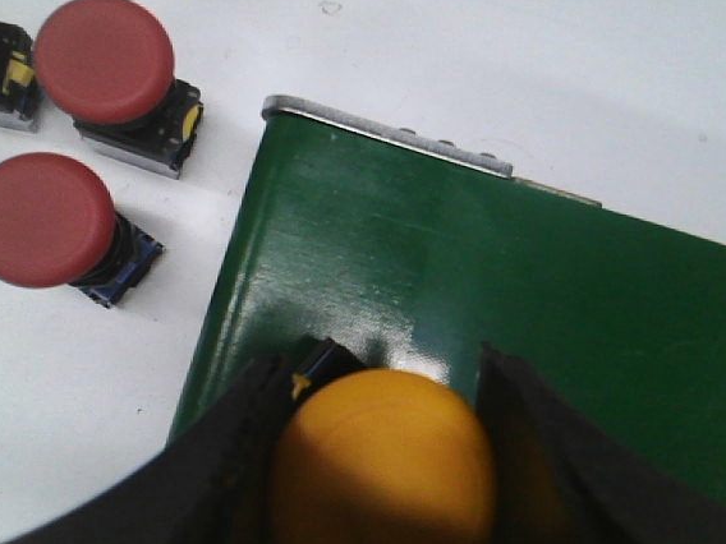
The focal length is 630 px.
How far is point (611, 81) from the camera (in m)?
0.292
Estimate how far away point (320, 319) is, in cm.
18.6
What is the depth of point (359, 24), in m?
0.276
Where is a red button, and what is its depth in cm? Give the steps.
Location: (41, 206)
Edge pixels: (43, 153), (43, 286)
Size in the image = 286 - 153 = 133 px
Real size ≈ 3.7 cm
Distance from the camera = focal length * real size / size in the image = 630 * 3.7 / 133 = 17.5 cm
